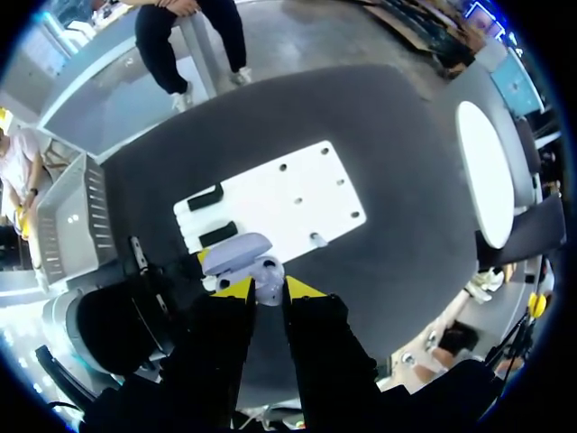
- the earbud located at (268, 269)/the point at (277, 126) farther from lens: point at (277, 126)
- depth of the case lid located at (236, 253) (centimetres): 11
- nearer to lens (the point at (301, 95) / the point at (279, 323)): point at (279, 323)
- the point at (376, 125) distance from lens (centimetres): 33
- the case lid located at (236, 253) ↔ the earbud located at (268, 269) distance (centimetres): 2
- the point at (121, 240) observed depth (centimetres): 28
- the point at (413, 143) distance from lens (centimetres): 33
